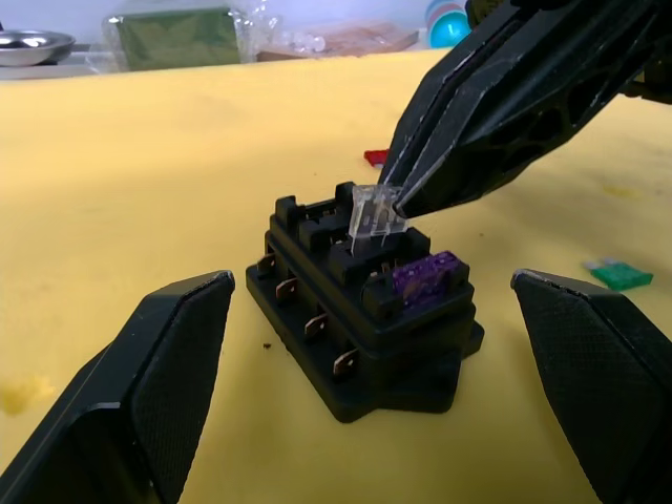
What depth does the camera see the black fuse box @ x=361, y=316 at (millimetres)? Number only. 99
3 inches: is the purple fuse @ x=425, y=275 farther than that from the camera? yes
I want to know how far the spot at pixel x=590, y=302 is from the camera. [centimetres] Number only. 7.5
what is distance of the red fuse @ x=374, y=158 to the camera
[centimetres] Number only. 23.9
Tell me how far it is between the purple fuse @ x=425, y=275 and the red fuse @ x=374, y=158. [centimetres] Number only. 15.2
